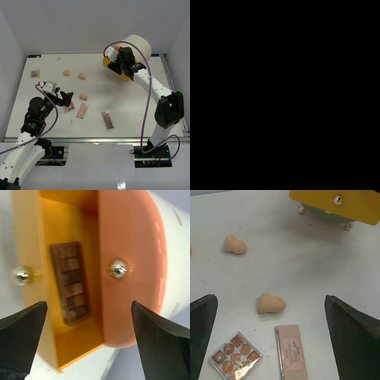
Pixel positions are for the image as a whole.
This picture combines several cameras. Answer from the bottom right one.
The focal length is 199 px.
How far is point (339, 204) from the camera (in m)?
0.45
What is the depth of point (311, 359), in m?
0.37
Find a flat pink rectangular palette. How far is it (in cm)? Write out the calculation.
Position in the image: (291, 354)
Opposite edges: (278, 356), (303, 353)
Span in pixels = sqrt((303 - 278)^2 + (356 - 353)^2) = 25 px
Physical span: about 4.6 cm
Distance from the camera = focal length * physical span / span in pixels = 199 * 4.6 / 25 = 36.6 cm
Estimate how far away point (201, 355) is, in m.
0.12
